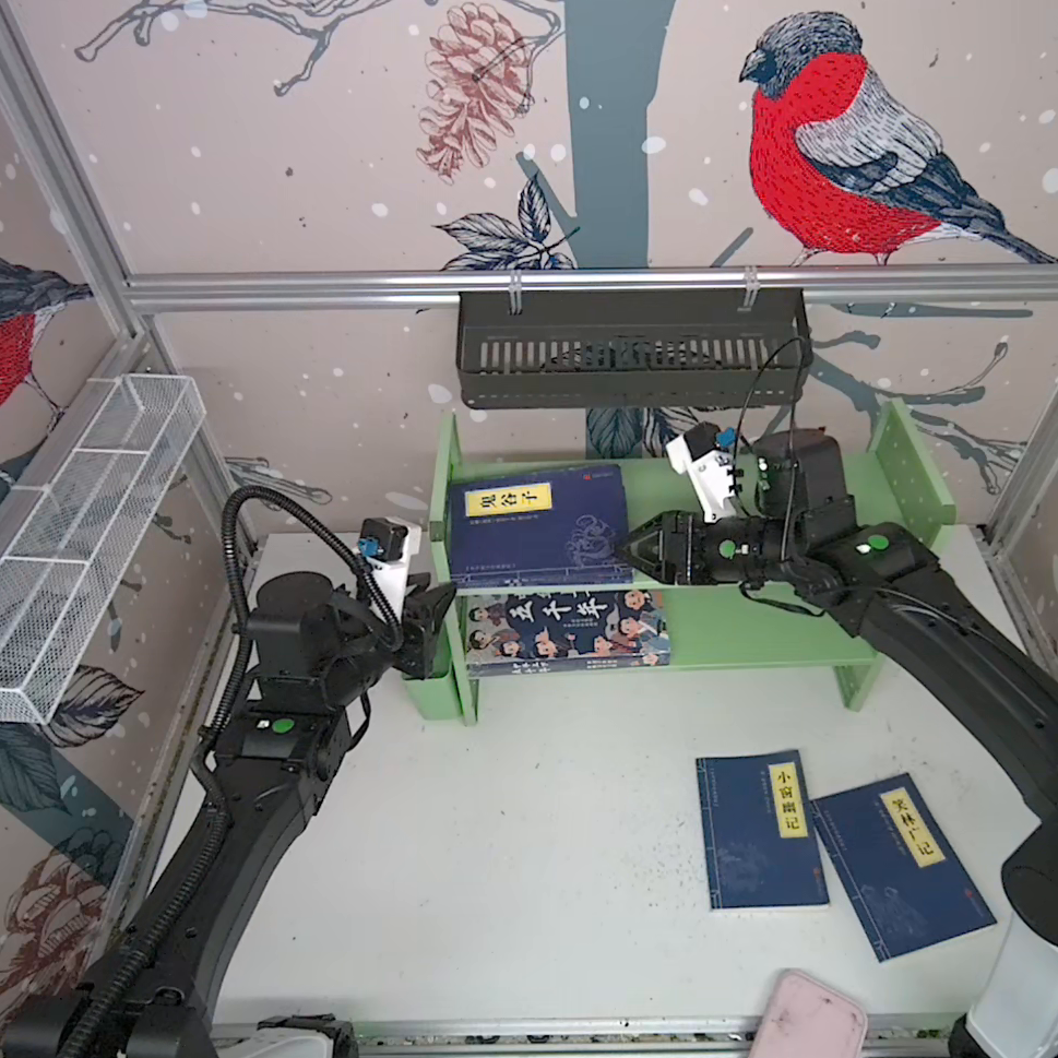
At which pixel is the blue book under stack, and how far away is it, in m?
(762, 837), 0.912 m
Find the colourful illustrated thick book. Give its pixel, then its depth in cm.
(606, 628), 92.7 cm
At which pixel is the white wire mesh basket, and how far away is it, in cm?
(26, 627), 72.4 cm
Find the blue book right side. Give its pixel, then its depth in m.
(913, 892), 0.875 m
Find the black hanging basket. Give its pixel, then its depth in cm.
(516, 349), 95.0 cm
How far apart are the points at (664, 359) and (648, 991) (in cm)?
77.0
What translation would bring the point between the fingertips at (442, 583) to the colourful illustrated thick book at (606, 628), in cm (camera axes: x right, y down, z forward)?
16.8, 4.9, 13.3
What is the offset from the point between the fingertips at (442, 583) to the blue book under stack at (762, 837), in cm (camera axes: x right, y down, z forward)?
34.7, 28.9, 11.8
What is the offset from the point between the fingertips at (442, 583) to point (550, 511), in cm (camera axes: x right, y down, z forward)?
10.7, -7.7, 3.8
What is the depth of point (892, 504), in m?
0.89
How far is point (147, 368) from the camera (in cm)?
98.8
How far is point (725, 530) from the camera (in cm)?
72.4
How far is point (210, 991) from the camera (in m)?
0.45
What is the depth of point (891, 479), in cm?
89.6
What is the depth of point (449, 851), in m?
0.91
